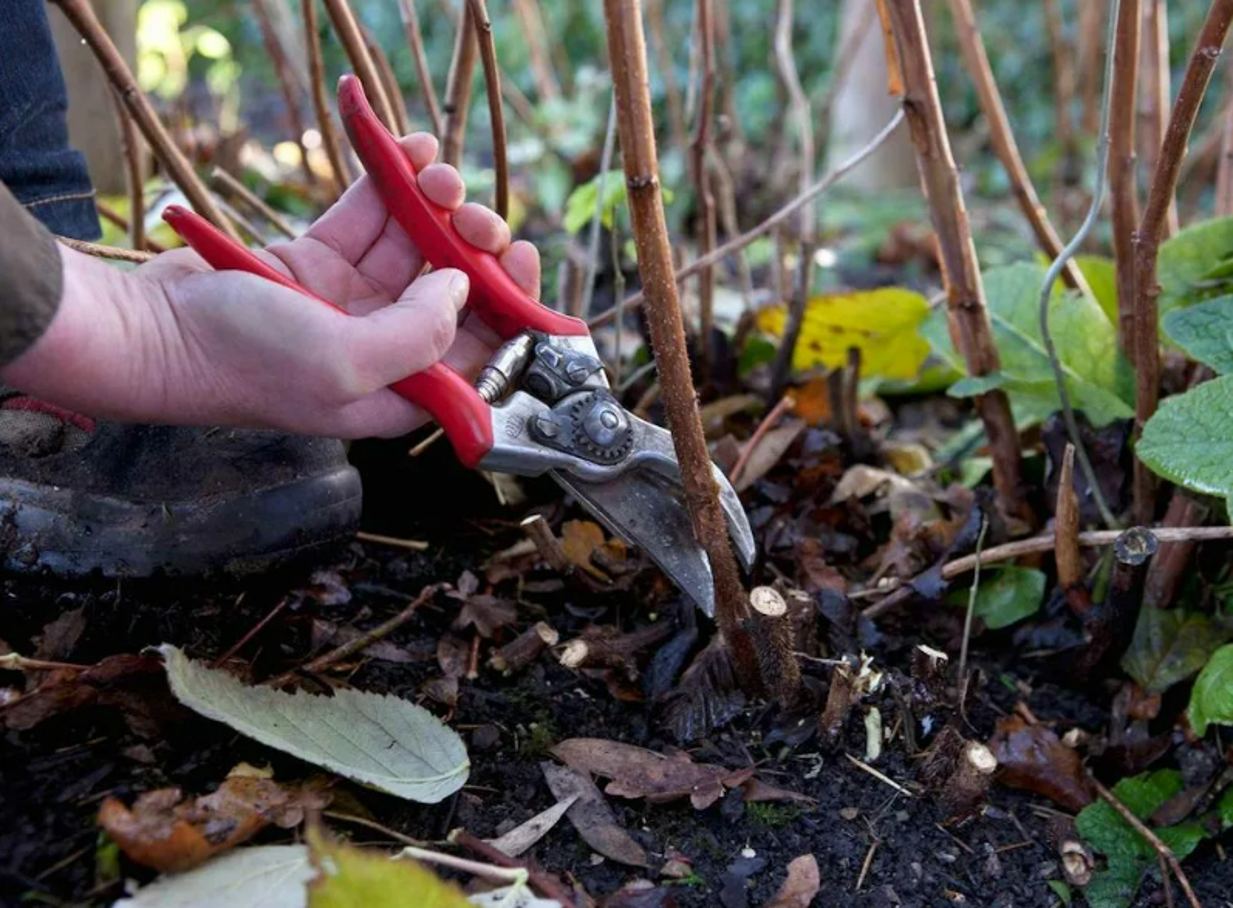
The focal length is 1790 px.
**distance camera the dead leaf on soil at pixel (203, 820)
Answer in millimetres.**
492 millimetres

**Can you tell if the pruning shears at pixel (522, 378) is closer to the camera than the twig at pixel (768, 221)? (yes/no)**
Yes

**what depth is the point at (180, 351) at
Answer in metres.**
0.510 metres

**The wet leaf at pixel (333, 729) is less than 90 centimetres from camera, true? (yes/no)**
Yes

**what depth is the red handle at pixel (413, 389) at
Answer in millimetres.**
535 millimetres

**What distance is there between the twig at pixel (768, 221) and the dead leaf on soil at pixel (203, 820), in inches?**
13.3 inches

